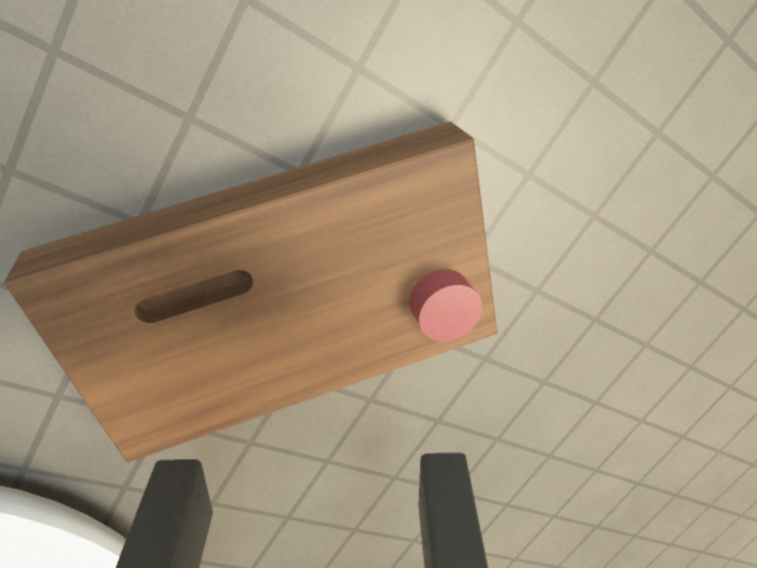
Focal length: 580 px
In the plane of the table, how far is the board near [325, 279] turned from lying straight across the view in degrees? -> 12
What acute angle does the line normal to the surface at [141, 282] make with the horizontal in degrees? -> 90
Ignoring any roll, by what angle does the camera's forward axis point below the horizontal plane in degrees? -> 56
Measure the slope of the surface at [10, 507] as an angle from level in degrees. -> 84
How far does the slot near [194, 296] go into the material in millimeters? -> 5
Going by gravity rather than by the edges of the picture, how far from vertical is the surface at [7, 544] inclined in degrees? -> 90
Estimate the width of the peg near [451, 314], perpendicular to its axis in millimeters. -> 16
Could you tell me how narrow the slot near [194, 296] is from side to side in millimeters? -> 6
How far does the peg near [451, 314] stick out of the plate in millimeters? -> 8
